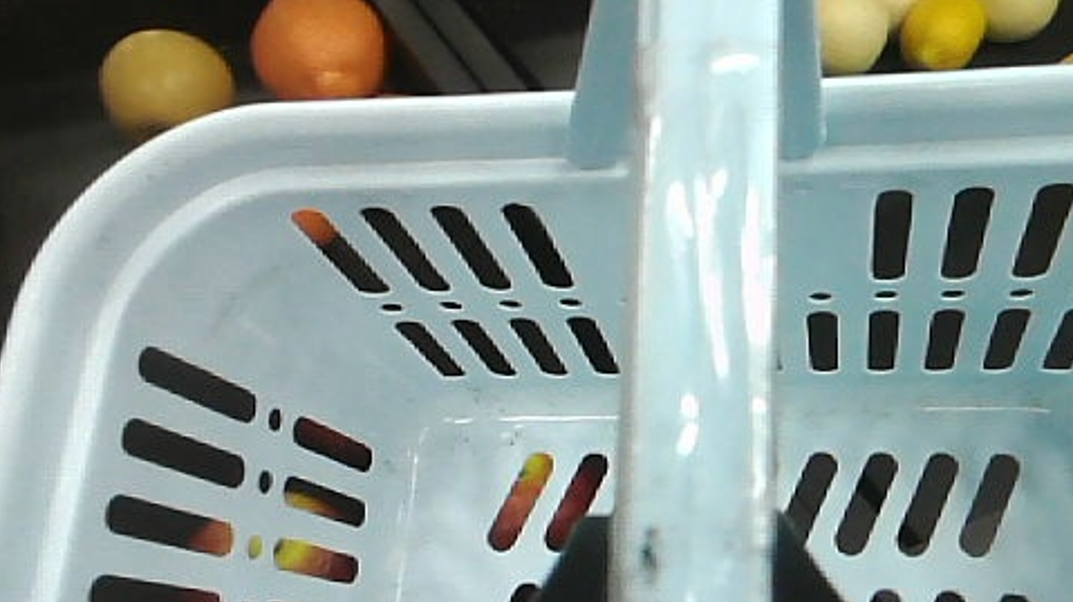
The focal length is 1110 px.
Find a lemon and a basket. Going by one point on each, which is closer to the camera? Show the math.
Lemon: at (941, 32), depth: about 87.7 cm
Basket: at (334, 354), depth: about 29.5 cm
Depths: 29.5 < 87.7
Closer to the camera: basket
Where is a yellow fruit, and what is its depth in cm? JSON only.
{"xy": [160, 77], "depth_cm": 74.4}
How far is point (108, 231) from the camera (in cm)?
22.7
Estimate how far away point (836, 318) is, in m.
0.310
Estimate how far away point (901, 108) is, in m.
0.216
